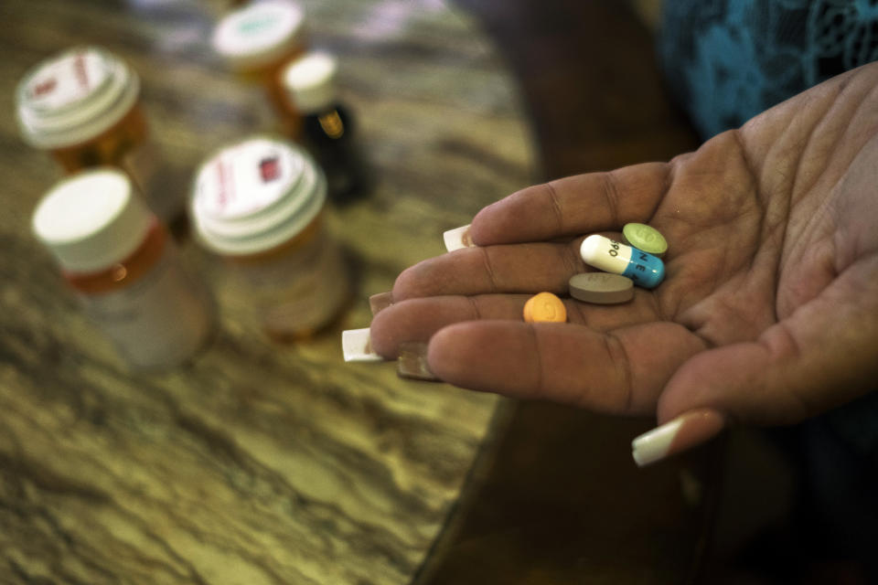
Width-wise, the pill at column 622, row 260 comes in at 0.7cm.
The physical width of the bottle lid at column 255, row 196 comes out to 3.7cm.
The maximum extent of the pill at column 622, row 260 is roughly 2.1cm.
In camera coordinates, the bottle lid at column 255, row 196 has a depth of 25.6cm.
From the bottle lid at column 255, row 196 to the pill bottle at column 273, row 233 it is 1.2cm.
The pill bottle at column 273, row 233 appears at a camera distance of 25.3cm.
